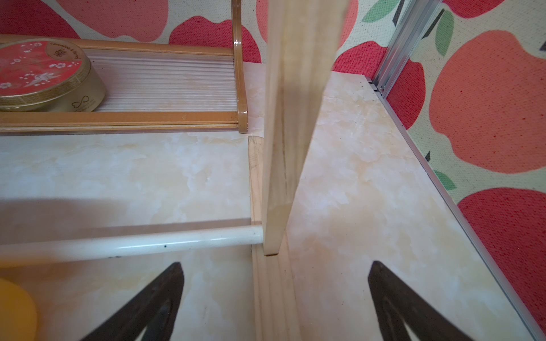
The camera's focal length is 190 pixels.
<question>Give the depth of the spot at (123, 238) relative to the camera. Measure in inches. Tell me briefly.</question>
<answer>In camera coordinates, the spot at (123, 238) has a depth of 5.2 inches.</answer>
<question>Give the depth of the spot at (106, 62) relative to the camera. Measure in inches. Tell me briefly.</question>
<answer>In camera coordinates, the spot at (106, 62) has a depth of 11.5 inches.</answer>
<question>Give the depth of the spot at (181, 101) relative to the camera. Measure in inches. Tell me briefly.</question>
<answer>In camera coordinates, the spot at (181, 101) has a depth of 10.4 inches.</answer>
